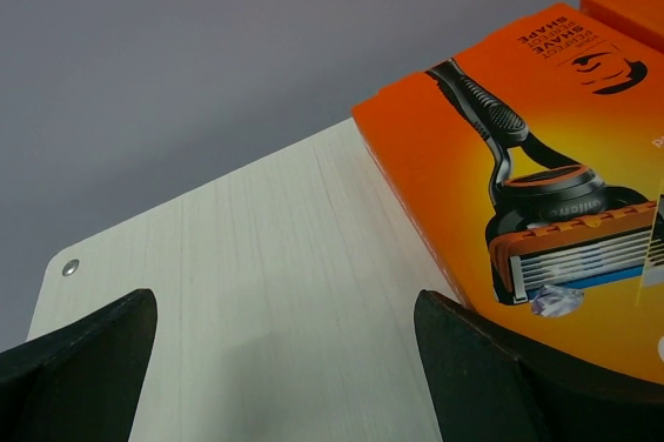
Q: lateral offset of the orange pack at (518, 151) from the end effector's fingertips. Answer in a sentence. The side-to-side move that centers the gripper on the orange pack at (518, 151) is 8 centimeters right.
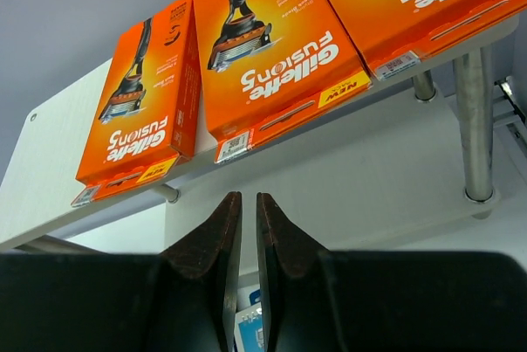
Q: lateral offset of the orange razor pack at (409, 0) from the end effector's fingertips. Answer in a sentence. The side-to-side move that centers the gripper on the orange razor pack at (409, 0) is 9 centimeters right.
